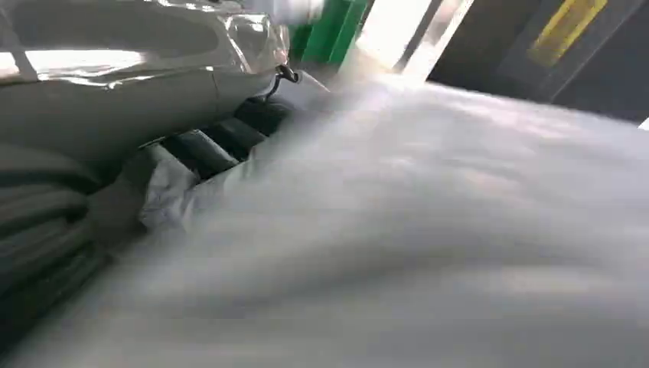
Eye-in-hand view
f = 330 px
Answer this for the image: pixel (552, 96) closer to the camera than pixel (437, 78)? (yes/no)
yes
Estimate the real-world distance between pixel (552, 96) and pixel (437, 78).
approx. 7.9 cm
